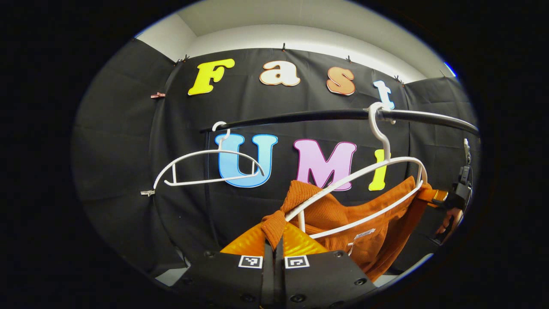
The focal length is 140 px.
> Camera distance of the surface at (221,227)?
Estimated at 27 inches.
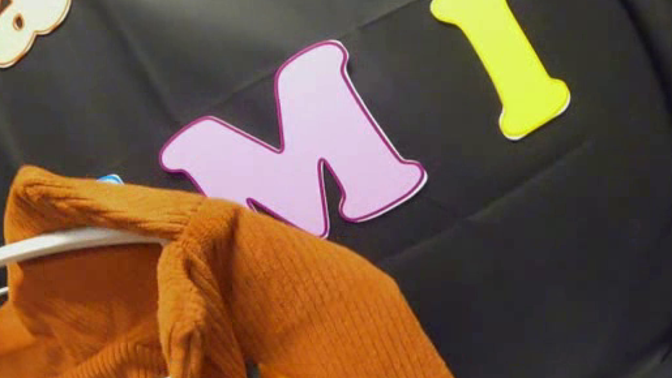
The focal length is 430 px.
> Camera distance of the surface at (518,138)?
Estimated at 24 inches.
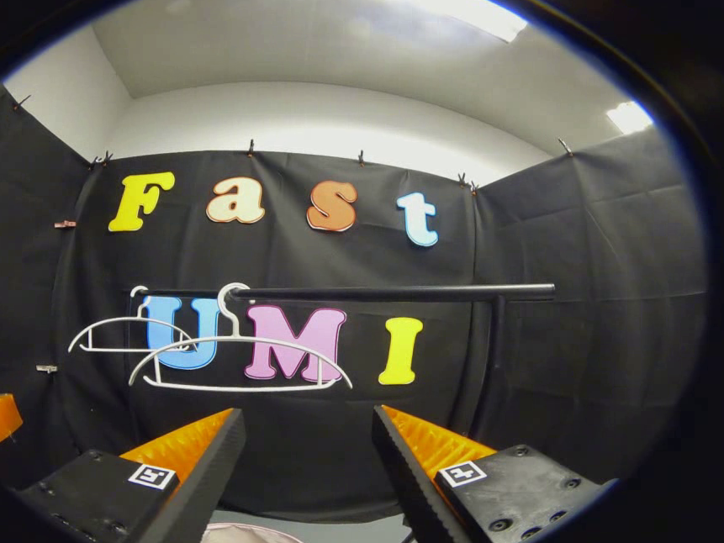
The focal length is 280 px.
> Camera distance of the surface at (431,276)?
Estimated at 44 inches.
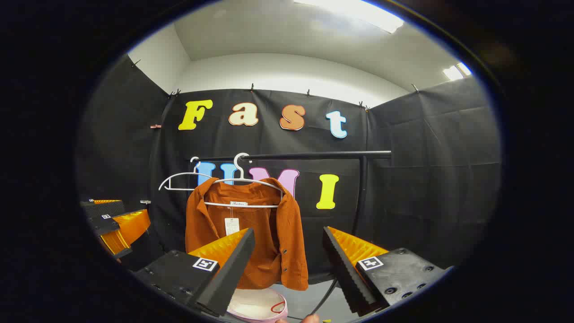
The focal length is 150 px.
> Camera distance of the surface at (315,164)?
Estimated at 40 inches.
